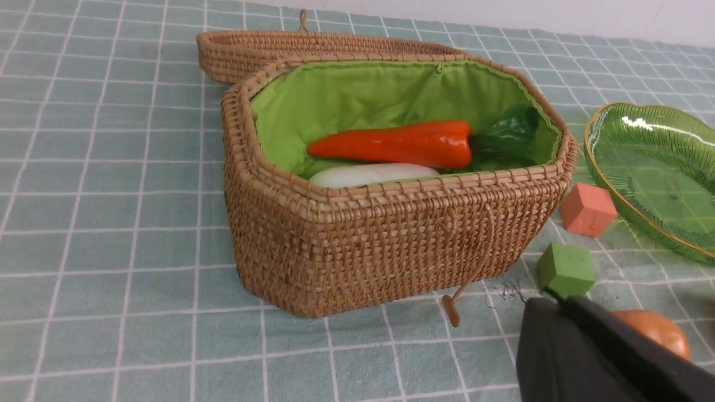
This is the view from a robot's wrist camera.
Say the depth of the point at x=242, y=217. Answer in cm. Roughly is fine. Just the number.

35

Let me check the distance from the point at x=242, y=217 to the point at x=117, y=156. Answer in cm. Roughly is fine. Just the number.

19

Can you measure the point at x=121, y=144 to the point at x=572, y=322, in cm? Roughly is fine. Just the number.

46

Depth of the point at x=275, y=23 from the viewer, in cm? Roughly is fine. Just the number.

68

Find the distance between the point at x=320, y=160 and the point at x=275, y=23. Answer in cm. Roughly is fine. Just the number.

32

